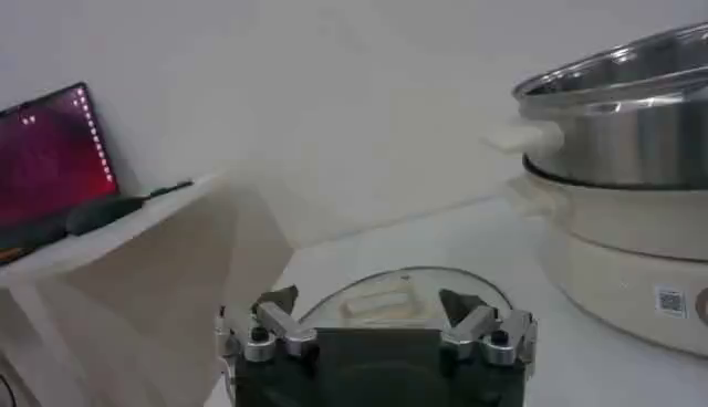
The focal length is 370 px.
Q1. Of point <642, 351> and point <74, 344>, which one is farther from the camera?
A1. point <74, 344>

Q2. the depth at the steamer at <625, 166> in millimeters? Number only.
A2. 255

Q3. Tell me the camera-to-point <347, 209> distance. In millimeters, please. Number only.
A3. 759

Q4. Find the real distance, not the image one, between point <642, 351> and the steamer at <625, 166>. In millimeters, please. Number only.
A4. 170

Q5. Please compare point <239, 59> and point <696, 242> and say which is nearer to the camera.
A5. point <696, 242>

